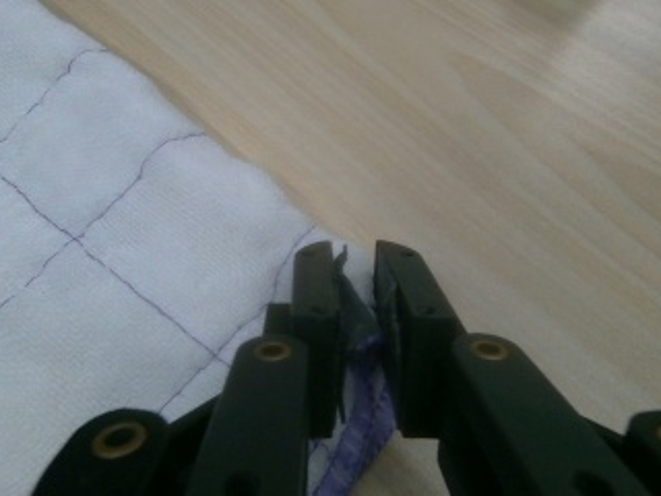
Now find how far the spot at [451, 29] is from the spot at [517, 321]. (Unit: millimeters) Tell me briefly. roughly 102 millimeters
Need the closer of the spot at [451, 29] and the spot at [546, 273] to the camera. Tell me briefly. Going with the spot at [546, 273].
Distance of the spot at [25, 354] relative to the spot at [197, 182], in millimeters? Answer in a sentence. That's roughly 65 millimeters.
So how far is the spot at [370, 189] from the spot at [546, 273], in millimeters? Tell me briefly. approx 53 millimeters
Looking at this photo, what's the depth of the spot at [25, 354], in millimeters? Answer in a sentence. I'd say 113 millimeters.
I'd like the distance from the camera to the spot at [517, 321]. (Unit: millimeters) Answer in a sentence. I'd estimate 118 millimeters.
Distance of the spot at [533, 172] from the lens, in millimeters? Answer in a sentence. I'd estimate 135 millimeters.
